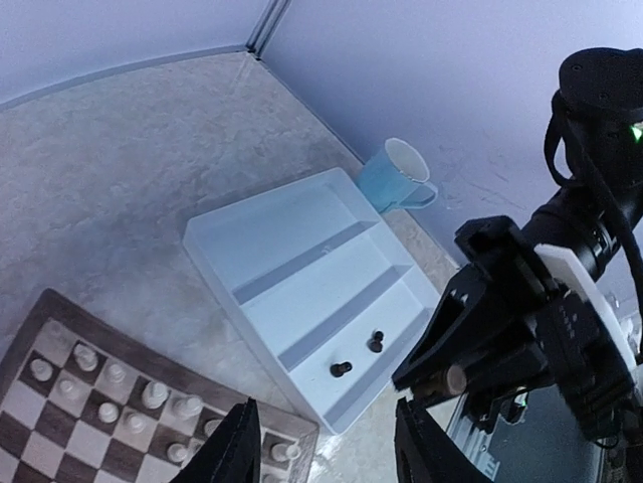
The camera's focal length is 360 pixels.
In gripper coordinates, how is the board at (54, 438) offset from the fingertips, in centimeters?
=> left 20.9 / down 13.3 / forward 4.3
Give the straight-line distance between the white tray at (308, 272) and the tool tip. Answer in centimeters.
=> 34.3
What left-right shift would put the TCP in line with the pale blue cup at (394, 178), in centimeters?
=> right 9.8
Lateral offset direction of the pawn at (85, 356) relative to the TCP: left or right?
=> left
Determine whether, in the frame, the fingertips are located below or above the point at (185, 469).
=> above
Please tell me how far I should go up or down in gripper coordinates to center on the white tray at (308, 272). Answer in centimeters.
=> down 13.8
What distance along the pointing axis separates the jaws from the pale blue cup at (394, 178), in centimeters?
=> 40.0
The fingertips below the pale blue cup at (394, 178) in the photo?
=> yes
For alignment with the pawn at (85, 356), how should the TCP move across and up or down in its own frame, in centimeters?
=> left 19.4 / down 10.0
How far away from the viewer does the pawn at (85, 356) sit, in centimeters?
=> 23.5
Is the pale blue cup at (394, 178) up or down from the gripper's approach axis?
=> down
